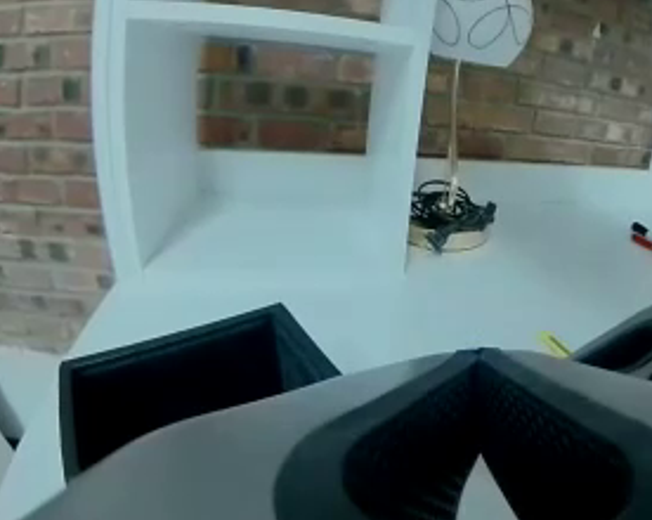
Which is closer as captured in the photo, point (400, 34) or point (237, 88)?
point (400, 34)

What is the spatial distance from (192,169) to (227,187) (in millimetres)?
64

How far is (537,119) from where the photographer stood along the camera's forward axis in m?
0.596

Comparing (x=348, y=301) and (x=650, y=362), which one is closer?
(x=650, y=362)

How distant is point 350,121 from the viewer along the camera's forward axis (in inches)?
23.39

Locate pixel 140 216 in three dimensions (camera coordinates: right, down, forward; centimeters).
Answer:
(-18.3, -3.6, 36.1)

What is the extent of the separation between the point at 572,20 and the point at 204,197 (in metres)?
0.760

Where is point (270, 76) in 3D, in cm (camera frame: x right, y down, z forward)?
(-10.6, -28.8, 55.5)

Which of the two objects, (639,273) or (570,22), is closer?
(639,273)

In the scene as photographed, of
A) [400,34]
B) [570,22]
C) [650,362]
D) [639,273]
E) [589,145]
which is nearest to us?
[650,362]

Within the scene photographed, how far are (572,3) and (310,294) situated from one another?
726mm

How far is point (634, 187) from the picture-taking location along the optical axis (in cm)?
60.4

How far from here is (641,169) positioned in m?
0.663

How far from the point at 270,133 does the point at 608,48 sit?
0.733m

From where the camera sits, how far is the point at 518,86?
561 mm

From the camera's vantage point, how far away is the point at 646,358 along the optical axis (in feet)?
0.338

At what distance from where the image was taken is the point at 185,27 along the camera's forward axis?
31.3 cm

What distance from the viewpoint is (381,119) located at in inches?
16.44

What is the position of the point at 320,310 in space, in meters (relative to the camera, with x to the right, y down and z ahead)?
(-0.006, 0.047, 0.348)

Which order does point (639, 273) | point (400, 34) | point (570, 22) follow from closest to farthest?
point (400, 34), point (639, 273), point (570, 22)

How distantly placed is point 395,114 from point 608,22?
2.066 ft

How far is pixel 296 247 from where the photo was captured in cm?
43.5

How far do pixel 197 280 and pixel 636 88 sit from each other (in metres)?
0.947
